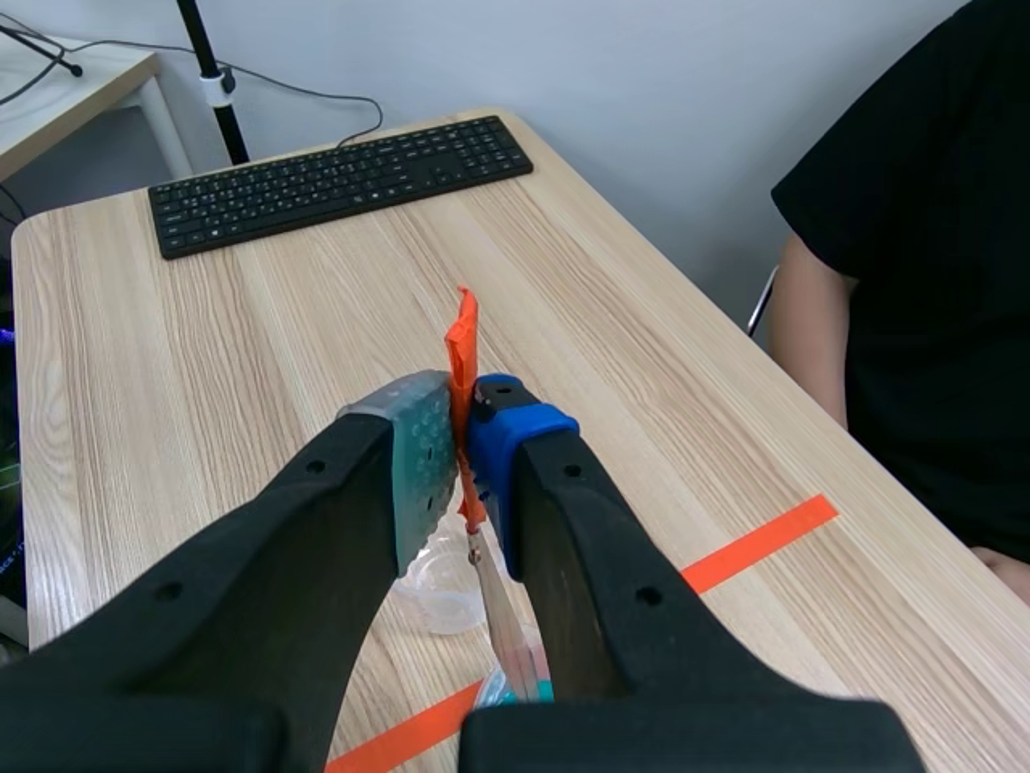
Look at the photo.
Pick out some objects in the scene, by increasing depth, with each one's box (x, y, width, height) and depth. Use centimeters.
- orange tape: [325, 494, 512, 279], 37.8 cm
- clear plastic cup: [393, 512, 93, 123], 43.5 cm
- black keyboard: [148, 116, 385, 143], 68.5 cm
- black metal pole: [177, 0, 72, 164], 69.9 cm
- white side table: [0, 37, 193, 143], 89.2 cm

